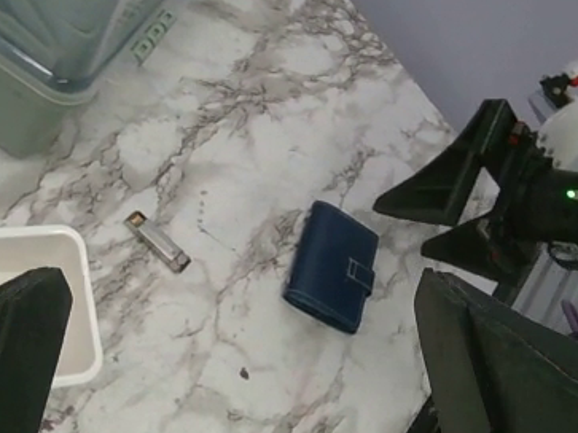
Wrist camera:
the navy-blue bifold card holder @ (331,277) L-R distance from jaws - Right: 0.062m.
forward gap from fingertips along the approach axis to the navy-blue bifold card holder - 0.220m.
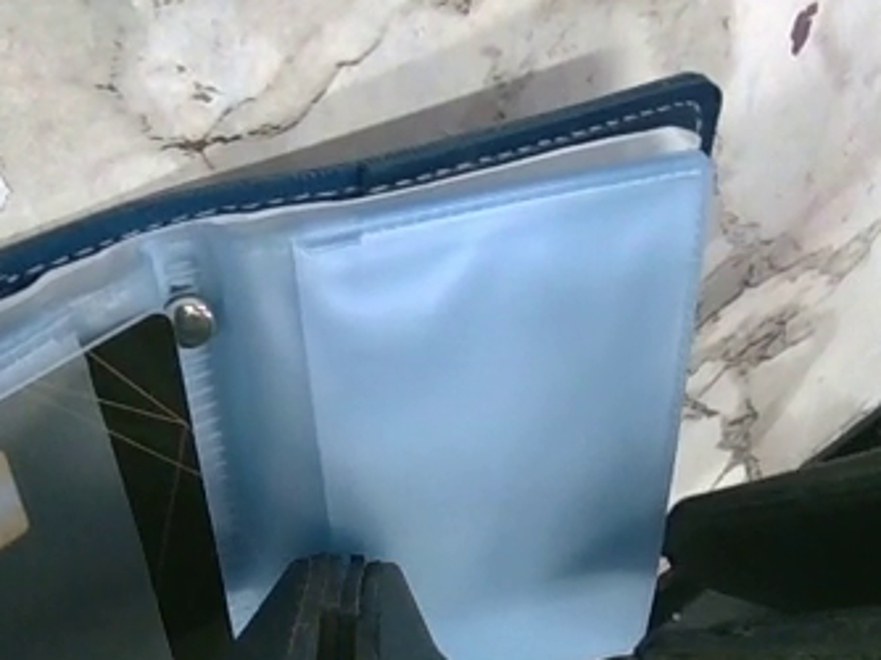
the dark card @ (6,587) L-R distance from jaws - Left: 0.034m.
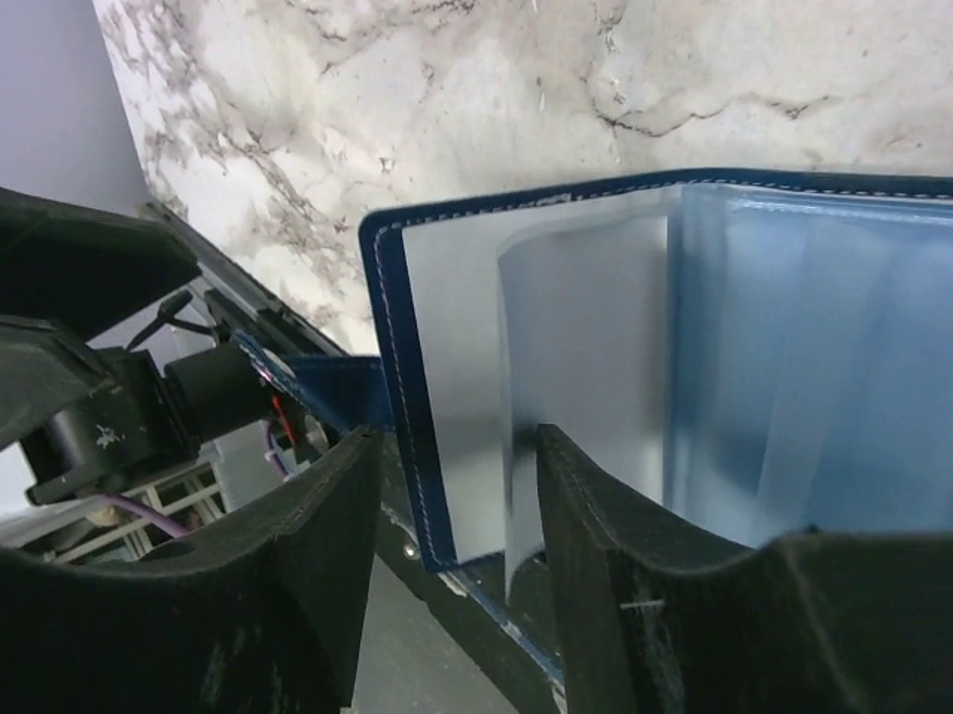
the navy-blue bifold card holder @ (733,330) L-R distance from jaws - Right: 0.067m.
